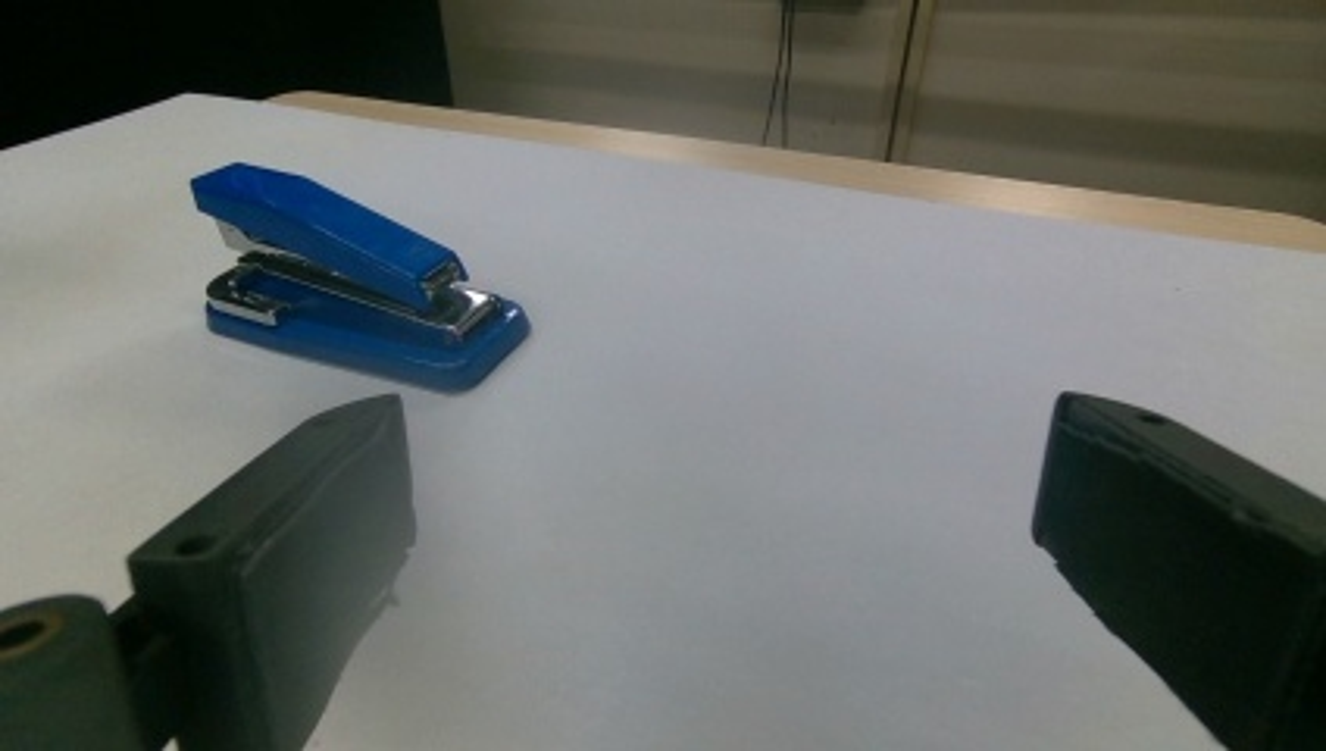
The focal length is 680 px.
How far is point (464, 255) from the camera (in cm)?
32.3
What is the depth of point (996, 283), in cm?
28.5
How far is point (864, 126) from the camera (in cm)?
139.8
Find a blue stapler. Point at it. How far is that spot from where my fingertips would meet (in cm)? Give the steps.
Where the fingertips would meet: at (715, 414), depth ≈ 11.2 cm
Blue stapler: at (342, 292), depth ≈ 25.3 cm
Ahead = object depth − fingertip depth = 25.3 − 11.2 = 14.1 cm
Right of the fingertips ≈ -12.8 cm
Down from the fingertips ≈ -3.7 cm
Distance = √(ahead² + right² + down²) = √(14.1² + (-12.8)² + (-3.7)²) = 19.4 cm
